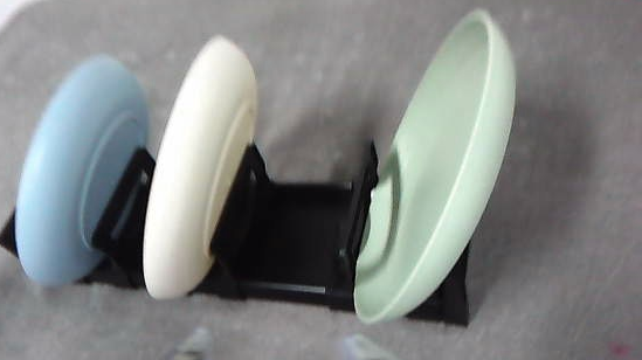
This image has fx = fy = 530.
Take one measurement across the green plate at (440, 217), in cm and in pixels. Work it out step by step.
Actual size ≈ 16.7 cm
Opposite edges: (368, 321), (503, 37)
Size in pixels = √((503 − 368)² + (321 − 37)²) = 314 px
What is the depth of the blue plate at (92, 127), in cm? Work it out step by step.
Actual size ≈ 18.2 cm
Opposite edges: (37, 281), (117, 62)
Size in pixels = √((117 − 37)² + (281 − 62)²) = 233 px
Depth = focal length × actual size / size in pixels = 530 × 18.2 / 233 = 41.4 cm
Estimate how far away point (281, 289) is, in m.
0.42
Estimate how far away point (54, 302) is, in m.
0.52
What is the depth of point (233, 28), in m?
0.68
